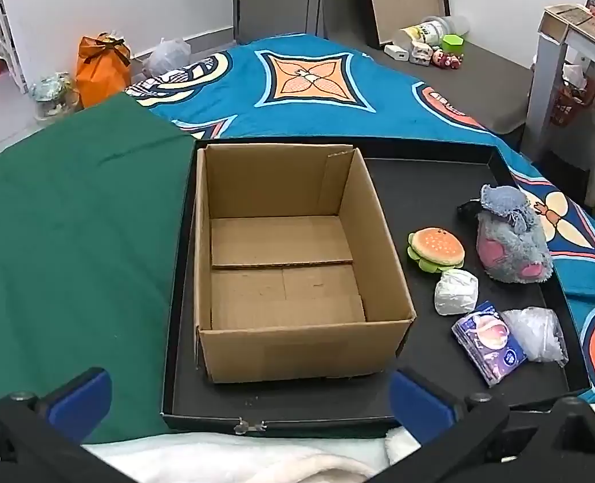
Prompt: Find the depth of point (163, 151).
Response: approximately 0.512 meters

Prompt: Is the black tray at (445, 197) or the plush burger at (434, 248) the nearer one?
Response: the plush burger

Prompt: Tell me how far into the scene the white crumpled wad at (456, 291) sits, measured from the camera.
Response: approximately 0.369 meters

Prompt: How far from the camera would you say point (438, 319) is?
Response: approximately 0.379 meters

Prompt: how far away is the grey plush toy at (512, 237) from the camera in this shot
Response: approximately 0.378 meters

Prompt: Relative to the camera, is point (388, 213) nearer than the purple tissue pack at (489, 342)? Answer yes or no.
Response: no

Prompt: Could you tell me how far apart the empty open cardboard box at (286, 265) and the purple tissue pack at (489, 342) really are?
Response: approximately 0.198 meters

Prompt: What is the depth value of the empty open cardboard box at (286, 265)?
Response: approximately 0.387 meters

